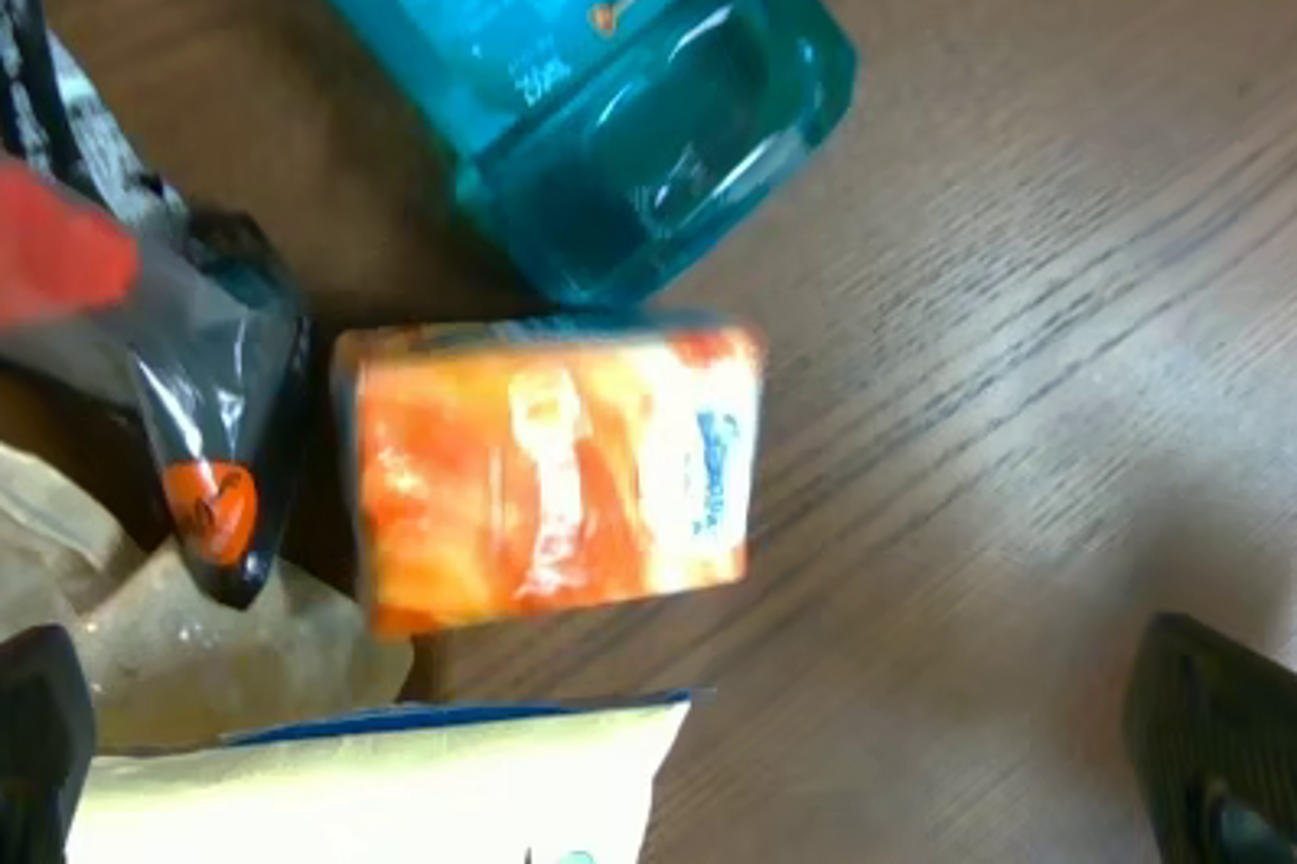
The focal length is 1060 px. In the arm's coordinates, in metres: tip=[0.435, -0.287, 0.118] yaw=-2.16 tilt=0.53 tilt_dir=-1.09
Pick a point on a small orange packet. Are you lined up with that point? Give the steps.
Small orange packet: pixel (552, 435)
Going straight down, the gripper lands at: (460, 495)
Gap right in the image ≈ 0.016 m
Gap up in the image ≈ 0.010 m
Image right, in the arm's axes = (cos(yaw), sin(yaw)) = (cos(-2.16), sin(-2.16)) = (-0.556, -0.831)
Image up, in the arm's axes = (-sin(yaw), cos(yaw)) = (0.831, -0.556)
Move = gap right × image right + gap up × image up = 0.016 × (-0.556, -0.831) + 0.010 × (0.831, -0.556) = (-0.001, -0.019) m
Target = tip + move = (0.435, -0.287) + (-0.001, -0.019) = (0.434, -0.306) m
Distance to move = √((-0.001)² + (-0.019)²) = 0.019 m
Lined up (within 0.02 m)? 0.019 < 0.02, so yes
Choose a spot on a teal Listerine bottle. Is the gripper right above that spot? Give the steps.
Teal Listerine bottle: pixel (617, 53)
Going straight down, the gripper lands at: (460, 495)
Gap right in the image ≈ 0.025 m
Gap up in the image ≈ 0.078 m
Image right, in the arm's axes = (cos(yaw), sin(yaw)) = (cos(-2.16), sin(-2.16)) = (-0.556, -0.831)
Image up, in the arm's axes = (-sin(yaw), cos(yaw)) = (0.831, -0.556)
Move = gap right × image right + gap up × image up = 0.025 × (-0.556, -0.831) + 0.078 × (0.831, -0.556) = (0.051, -0.064) m
Target = tip + move = (0.435, -0.287) + (0.051, -0.064) = (0.486, -0.351) m
Distance to move = √(0.051² + (-0.064)²) = 0.082 m
Lined up (within 0.02 m)? 0.082 ≥ 0.02, so no
